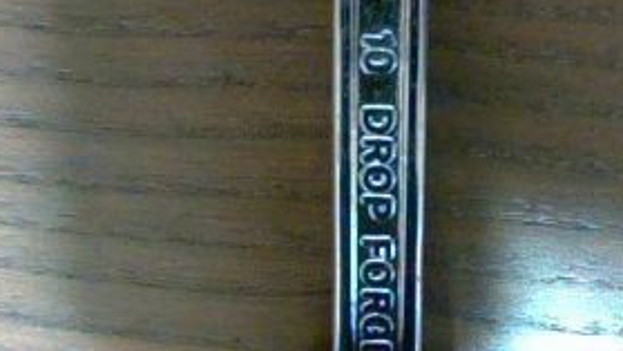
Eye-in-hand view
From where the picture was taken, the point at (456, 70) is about 82 millimetres away.
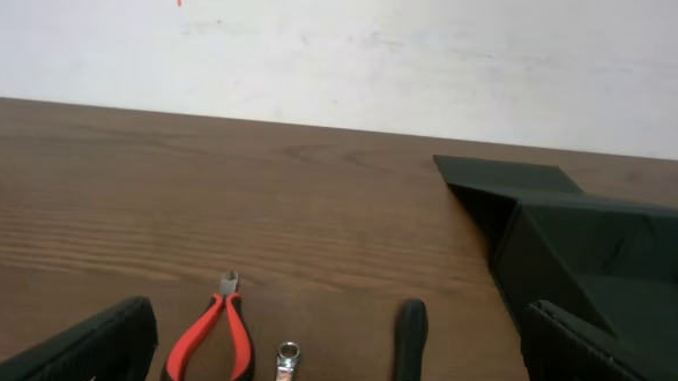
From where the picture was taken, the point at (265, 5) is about 506 millimetres away.
